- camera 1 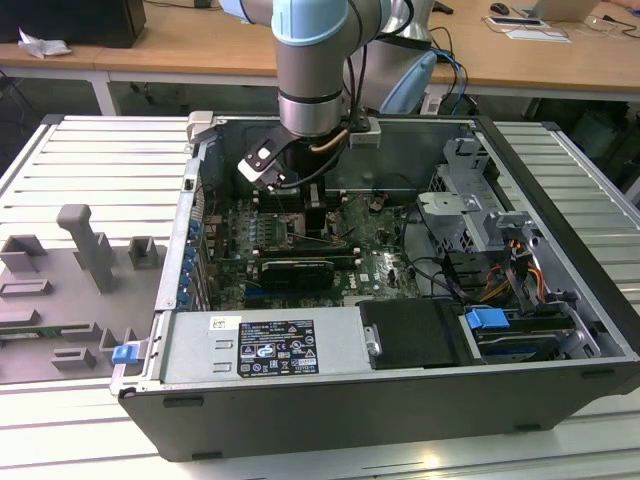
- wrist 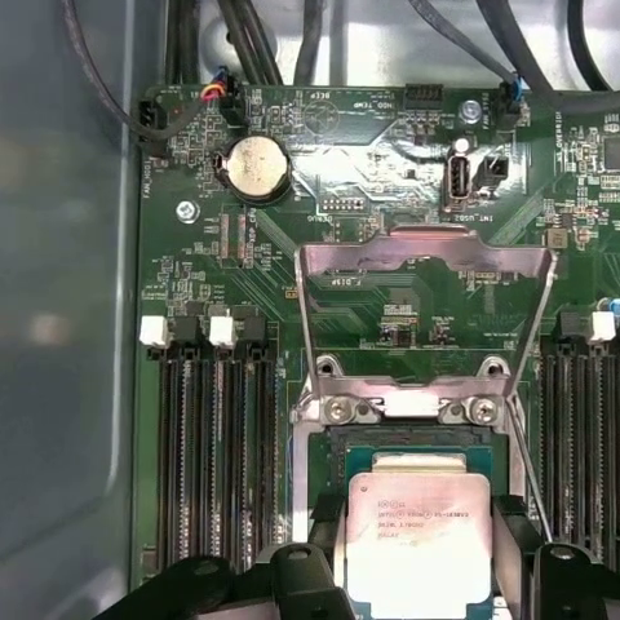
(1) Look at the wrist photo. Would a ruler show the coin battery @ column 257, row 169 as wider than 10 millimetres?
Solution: yes
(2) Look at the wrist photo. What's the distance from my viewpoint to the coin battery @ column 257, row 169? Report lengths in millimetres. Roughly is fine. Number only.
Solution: 166
